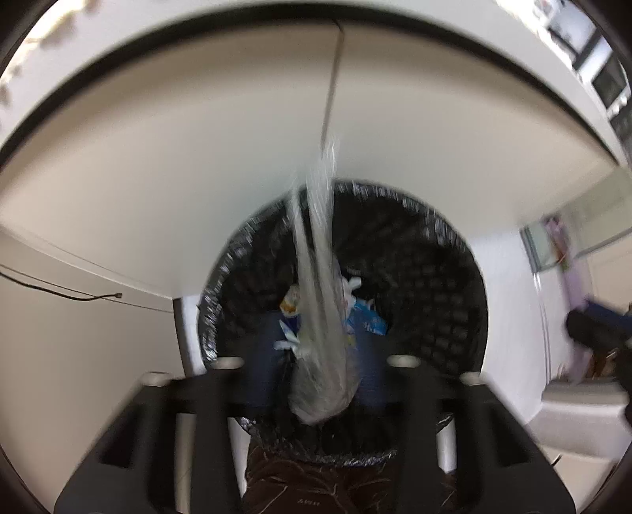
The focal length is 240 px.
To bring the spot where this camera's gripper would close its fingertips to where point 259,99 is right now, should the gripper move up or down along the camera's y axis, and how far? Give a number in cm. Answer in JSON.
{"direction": "up", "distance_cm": 14.9}

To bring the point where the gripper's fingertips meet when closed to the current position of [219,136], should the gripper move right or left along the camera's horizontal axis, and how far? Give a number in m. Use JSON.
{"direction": "left", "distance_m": 0.075}

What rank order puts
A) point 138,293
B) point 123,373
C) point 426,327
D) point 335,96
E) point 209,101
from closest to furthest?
point 209,101
point 335,96
point 426,327
point 123,373
point 138,293

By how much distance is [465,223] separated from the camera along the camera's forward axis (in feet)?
1.796

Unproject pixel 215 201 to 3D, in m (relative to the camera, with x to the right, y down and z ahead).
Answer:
(-0.111, -0.067, 0.255)

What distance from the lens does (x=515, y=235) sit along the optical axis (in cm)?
99.1

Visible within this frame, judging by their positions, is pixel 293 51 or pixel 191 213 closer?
pixel 293 51

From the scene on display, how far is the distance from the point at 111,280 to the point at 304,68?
51.4 centimetres

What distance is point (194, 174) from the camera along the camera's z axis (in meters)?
0.201

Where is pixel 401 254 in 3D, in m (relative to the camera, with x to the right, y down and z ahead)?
(0.120, -0.007, 0.316)

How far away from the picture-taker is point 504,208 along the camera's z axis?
48.7cm

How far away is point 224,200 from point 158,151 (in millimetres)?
108

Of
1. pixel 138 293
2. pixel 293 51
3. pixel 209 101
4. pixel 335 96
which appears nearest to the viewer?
pixel 293 51

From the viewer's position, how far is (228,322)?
0.659 ft

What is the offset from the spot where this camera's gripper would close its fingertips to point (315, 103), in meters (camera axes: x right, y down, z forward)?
(0.001, -0.154, 0.027)

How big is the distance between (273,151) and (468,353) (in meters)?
0.290

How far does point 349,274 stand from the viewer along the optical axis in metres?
0.426

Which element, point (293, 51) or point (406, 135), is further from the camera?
point (406, 135)

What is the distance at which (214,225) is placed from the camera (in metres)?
0.309

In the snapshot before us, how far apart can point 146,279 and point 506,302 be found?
4.498ft

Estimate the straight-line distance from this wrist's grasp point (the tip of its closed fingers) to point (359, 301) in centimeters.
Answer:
31.4

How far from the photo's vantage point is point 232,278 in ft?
0.672

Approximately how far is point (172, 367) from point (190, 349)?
0.490ft

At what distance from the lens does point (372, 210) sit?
26.5 cm

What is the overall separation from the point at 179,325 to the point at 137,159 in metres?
0.694

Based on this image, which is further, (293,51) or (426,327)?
(426,327)

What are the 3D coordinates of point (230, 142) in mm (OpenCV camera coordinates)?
(-69, -98, 177)
